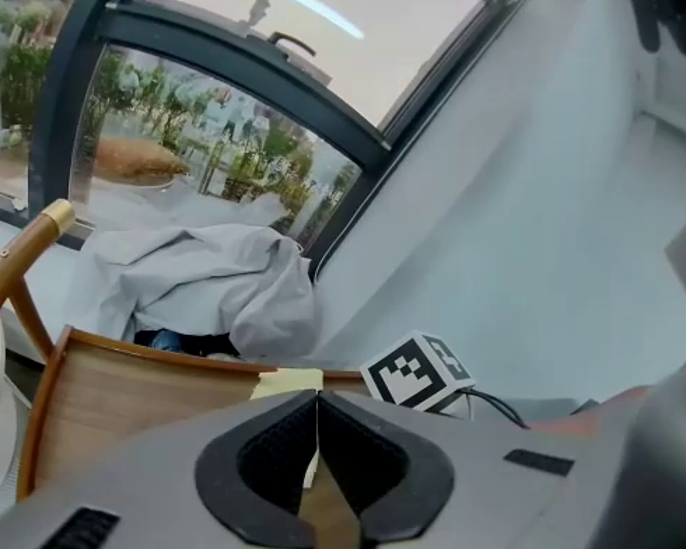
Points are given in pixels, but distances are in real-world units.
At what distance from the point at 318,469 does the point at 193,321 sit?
0.372m

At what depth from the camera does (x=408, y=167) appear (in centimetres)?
55.0

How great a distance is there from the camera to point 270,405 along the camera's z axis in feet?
0.259

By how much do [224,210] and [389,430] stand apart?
2.676ft

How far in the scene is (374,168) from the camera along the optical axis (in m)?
0.610

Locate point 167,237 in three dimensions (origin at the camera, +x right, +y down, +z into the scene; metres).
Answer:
(-0.461, -0.108, 0.445)

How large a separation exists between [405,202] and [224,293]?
1.597 feet

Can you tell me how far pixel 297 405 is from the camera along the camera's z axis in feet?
0.269

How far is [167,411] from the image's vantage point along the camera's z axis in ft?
0.494

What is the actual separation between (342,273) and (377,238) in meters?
0.143

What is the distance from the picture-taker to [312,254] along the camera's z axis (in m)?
0.728

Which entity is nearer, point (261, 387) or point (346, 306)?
point (261, 387)

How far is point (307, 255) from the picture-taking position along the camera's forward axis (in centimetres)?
75.4

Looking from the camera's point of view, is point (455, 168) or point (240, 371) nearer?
point (240, 371)

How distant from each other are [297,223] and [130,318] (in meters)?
0.676

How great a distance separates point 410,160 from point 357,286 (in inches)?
14.84

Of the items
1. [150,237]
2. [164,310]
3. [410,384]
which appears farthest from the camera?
[150,237]

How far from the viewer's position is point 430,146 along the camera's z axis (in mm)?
509

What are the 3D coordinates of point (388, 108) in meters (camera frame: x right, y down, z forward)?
(0.145, -0.482, 0.537)

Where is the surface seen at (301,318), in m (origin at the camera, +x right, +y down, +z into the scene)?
(-0.096, 0.104, 0.481)

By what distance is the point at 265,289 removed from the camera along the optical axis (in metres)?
0.472

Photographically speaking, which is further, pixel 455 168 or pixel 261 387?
pixel 455 168

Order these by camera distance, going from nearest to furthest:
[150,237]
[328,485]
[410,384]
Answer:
1. [410,384]
2. [328,485]
3. [150,237]
